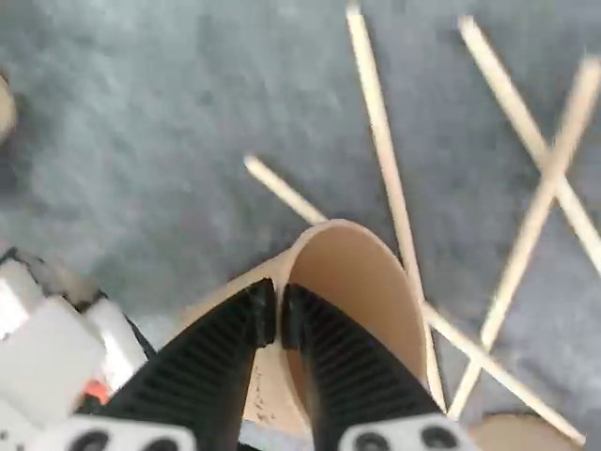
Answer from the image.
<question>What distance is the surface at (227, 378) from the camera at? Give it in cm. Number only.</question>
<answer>9</answer>
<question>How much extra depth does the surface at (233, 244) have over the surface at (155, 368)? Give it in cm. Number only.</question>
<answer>11</answer>
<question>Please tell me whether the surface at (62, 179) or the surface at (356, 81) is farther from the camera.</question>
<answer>surface at (62, 179)</answer>
